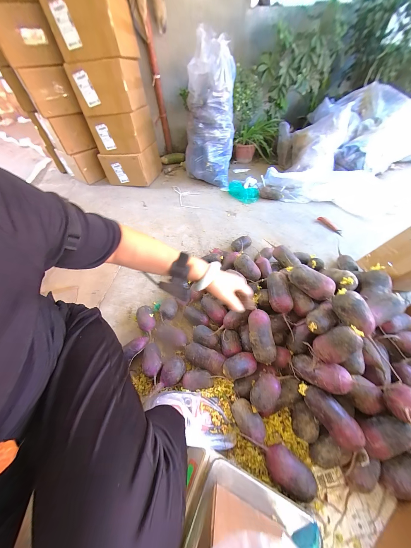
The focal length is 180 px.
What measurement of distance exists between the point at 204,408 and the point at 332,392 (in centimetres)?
32.0

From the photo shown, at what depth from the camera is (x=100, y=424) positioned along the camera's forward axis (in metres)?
0.207

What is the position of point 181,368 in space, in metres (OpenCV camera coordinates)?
(-0.075, 0.289, 0.556)

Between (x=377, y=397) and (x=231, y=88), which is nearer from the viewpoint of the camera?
(x=377, y=397)

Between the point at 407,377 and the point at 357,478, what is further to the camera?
the point at 407,377

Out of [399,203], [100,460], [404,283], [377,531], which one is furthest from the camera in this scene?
[399,203]

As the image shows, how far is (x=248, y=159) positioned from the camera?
1518mm

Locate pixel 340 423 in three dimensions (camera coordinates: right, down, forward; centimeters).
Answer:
(30.6, 34.0, 41.3)

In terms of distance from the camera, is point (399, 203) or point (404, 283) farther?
point (399, 203)

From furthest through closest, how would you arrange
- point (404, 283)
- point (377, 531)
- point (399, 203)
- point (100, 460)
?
point (399, 203), point (404, 283), point (377, 531), point (100, 460)

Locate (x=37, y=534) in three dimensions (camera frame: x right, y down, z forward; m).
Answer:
(-0.162, 0.251, 0.174)

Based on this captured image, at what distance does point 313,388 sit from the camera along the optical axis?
463mm

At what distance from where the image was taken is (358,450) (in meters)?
0.406

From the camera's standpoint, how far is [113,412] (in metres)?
0.222

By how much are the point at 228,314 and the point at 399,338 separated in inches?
18.25

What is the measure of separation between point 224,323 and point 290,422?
12.37 inches

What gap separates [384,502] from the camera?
1.363 ft

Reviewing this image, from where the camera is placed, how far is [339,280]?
0.565 metres

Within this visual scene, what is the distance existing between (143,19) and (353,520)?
8.160 ft

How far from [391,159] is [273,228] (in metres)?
1.072

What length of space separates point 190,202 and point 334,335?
1088mm

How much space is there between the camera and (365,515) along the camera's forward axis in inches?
16.07

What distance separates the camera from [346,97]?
1.251 metres
